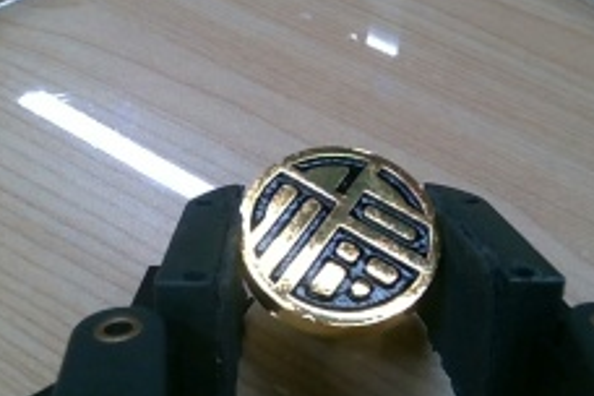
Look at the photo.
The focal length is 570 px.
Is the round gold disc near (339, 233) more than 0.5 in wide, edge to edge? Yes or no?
Yes

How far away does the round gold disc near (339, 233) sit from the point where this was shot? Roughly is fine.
It's roughly 9 cm from the lens.

